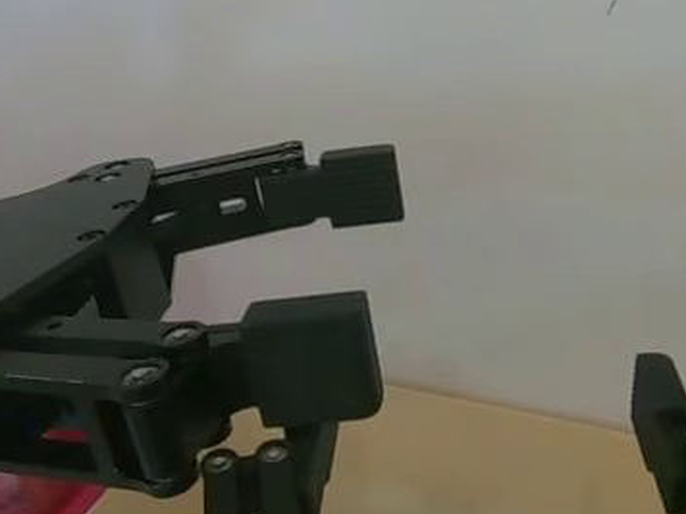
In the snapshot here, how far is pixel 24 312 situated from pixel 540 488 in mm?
308

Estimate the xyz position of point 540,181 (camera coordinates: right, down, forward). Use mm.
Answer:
(83, -32, 311)

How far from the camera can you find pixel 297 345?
127 millimetres

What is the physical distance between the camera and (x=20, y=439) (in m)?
0.124

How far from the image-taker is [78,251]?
143mm

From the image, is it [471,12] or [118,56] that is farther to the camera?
[118,56]

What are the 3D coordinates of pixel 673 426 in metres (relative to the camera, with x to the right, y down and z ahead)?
(0.067, 0.035, 0.148)

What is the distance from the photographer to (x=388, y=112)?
1.095ft

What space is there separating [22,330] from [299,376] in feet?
0.142

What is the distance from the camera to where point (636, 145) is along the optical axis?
28.0 centimetres

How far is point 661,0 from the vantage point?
0.251 m

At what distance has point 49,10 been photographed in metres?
0.404

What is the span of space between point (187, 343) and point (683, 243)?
226mm

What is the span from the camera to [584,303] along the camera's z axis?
32.9 cm

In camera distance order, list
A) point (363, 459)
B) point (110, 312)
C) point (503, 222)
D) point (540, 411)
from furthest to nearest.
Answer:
point (363, 459) > point (540, 411) > point (503, 222) > point (110, 312)

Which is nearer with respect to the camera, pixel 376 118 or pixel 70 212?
pixel 70 212

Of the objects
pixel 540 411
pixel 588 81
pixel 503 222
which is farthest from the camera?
pixel 540 411

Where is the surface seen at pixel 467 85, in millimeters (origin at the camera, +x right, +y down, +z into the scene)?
(52, -71, 308)

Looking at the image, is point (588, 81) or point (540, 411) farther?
point (540, 411)

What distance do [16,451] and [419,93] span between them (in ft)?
0.774

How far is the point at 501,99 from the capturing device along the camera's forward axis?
0.993ft

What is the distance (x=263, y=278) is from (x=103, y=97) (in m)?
0.128

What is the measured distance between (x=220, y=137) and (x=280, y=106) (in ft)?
0.146
